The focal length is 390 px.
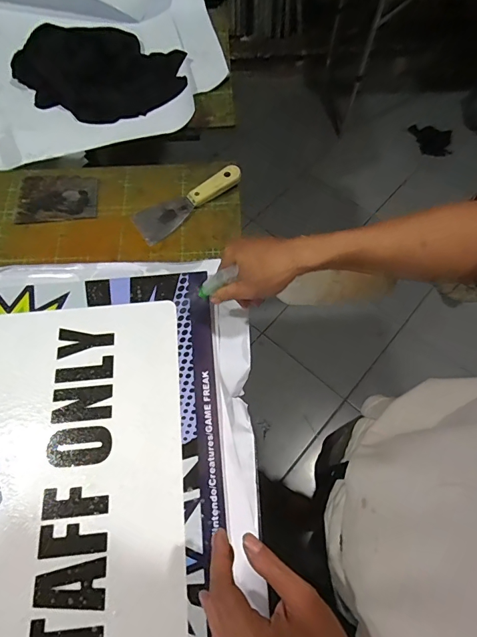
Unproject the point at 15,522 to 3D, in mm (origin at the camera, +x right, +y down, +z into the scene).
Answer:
(-264, 241, 463)

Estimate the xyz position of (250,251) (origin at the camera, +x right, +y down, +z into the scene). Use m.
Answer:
(0.014, -0.079, 0.463)

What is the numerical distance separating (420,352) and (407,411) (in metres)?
1.166

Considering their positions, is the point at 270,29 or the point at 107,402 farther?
the point at 270,29

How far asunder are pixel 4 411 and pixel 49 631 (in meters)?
0.258

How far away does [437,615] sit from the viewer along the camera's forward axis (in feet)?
0.790

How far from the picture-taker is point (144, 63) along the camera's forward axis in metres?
0.825

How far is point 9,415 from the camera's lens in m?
0.517

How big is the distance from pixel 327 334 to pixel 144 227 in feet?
3.344

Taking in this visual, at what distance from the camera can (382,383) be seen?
4.922ft

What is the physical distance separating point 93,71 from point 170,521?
0.860 meters

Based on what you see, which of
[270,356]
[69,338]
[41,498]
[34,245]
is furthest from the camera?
[270,356]

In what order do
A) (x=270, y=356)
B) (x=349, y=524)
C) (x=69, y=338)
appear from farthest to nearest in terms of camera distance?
(x=270, y=356) > (x=69, y=338) > (x=349, y=524)

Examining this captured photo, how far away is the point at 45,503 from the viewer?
472mm

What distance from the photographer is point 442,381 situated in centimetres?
44.5

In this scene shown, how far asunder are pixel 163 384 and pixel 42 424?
16.1 cm

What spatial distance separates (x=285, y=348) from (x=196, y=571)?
110.3 centimetres

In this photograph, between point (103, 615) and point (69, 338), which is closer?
point (103, 615)

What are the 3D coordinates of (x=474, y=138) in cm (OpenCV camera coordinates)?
(124.1, -94.2, 206.0)

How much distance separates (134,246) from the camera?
2.109ft

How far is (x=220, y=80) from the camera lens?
784 millimetres

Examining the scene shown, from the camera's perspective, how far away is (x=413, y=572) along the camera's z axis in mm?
276
